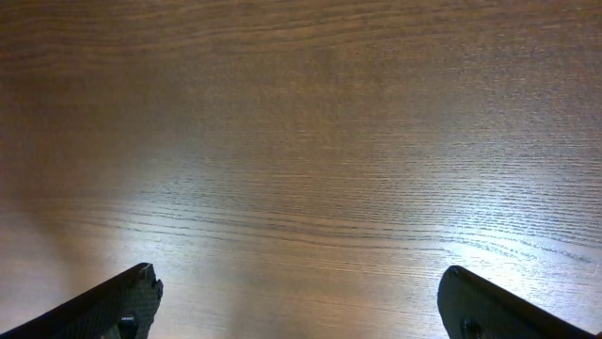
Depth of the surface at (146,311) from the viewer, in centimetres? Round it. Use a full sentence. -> Relative to the camera, the surface at (146,311) sits at a depth of 9 centimetres.
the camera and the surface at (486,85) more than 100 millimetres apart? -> yes
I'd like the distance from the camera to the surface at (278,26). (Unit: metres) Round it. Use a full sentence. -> The range from the camera to the surface at (278,26) is 0.22 metres.
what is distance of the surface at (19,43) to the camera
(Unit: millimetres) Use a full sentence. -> The surface at (19,43) has a depth from the camera of 266 millimetres.
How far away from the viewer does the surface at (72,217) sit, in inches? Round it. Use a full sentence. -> The surface at (72,217) has a depth from the camera of 13 inches.
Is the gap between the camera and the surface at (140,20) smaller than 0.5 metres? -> yes
